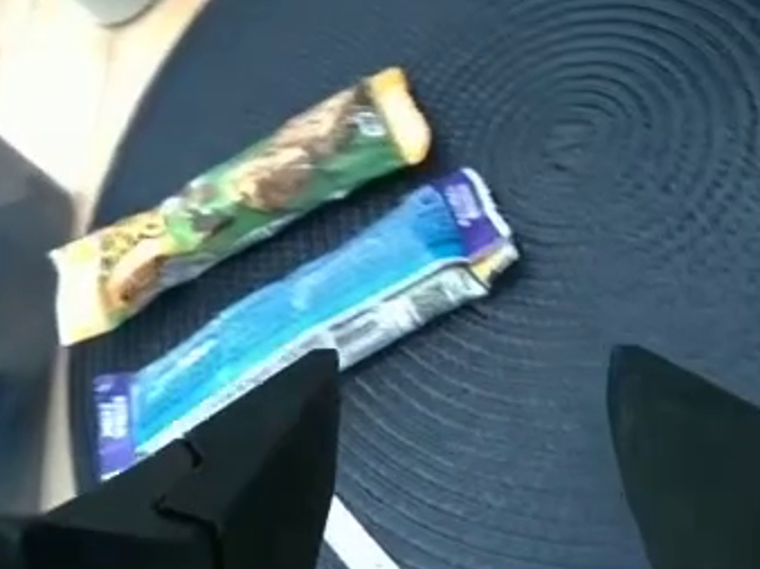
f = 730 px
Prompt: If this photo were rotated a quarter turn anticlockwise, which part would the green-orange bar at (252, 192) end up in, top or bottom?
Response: Bottom.

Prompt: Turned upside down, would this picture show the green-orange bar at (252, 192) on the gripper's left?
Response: No.

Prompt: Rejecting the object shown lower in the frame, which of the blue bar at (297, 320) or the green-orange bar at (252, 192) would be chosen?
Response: The green-orange bar.

